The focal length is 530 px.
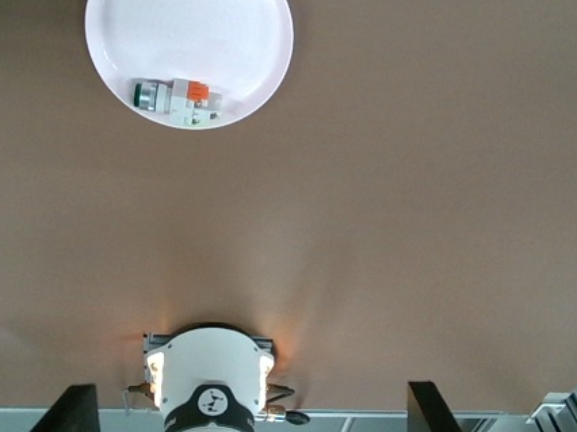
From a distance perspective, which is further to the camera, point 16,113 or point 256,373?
point 256,373

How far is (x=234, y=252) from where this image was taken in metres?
0.67

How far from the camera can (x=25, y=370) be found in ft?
2.58

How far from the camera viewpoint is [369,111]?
55.2cm

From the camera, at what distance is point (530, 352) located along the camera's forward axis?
872mm

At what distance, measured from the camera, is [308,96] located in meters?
0.53

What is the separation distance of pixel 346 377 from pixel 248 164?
17.85 inches

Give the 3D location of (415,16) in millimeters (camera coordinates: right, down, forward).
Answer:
(120, -189, 490)

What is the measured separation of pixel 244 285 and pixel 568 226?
436 mm

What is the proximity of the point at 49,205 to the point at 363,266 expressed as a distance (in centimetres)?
39.6

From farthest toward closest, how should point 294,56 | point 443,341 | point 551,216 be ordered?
point 443,341 > point 551,216 > point 294,56

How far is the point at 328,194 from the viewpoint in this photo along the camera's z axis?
2.030ft

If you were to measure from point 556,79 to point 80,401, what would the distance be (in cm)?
56.2

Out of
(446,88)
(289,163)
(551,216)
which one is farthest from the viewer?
(551,216)

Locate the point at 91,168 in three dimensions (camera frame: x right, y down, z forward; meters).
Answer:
(-0.214, -0.052, 0.567)

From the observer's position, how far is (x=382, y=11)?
48.3 centimetres

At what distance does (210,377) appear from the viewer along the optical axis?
2.302 feet

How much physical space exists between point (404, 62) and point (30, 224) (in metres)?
0.46

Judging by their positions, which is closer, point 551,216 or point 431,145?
point 431,145

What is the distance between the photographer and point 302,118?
0.55m

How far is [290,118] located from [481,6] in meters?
0.21

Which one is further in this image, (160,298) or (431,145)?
(160,298)

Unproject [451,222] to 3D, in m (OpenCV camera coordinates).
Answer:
(0.207, 0.008, 0.666)
